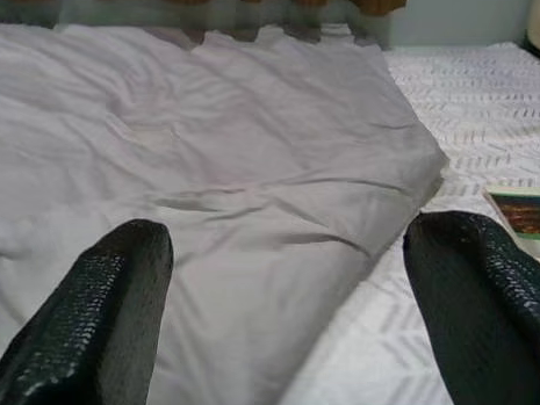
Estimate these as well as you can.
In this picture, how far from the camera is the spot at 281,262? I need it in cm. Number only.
44.4
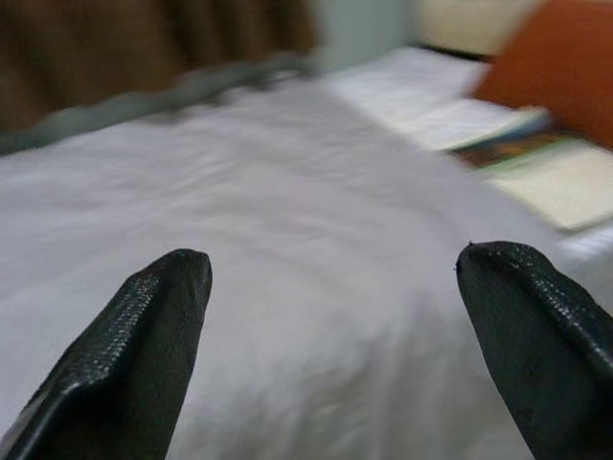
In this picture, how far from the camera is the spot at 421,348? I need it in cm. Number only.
45.0
